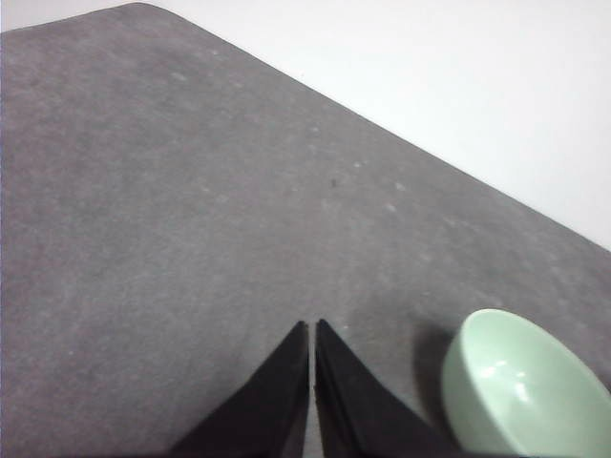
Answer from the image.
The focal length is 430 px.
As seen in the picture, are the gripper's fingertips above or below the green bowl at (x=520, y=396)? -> Above.
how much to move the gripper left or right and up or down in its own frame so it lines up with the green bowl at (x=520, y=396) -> Right: 15.6 cm; down: 16.2 cm.
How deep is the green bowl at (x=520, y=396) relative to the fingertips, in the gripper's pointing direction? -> 15.9 cm.
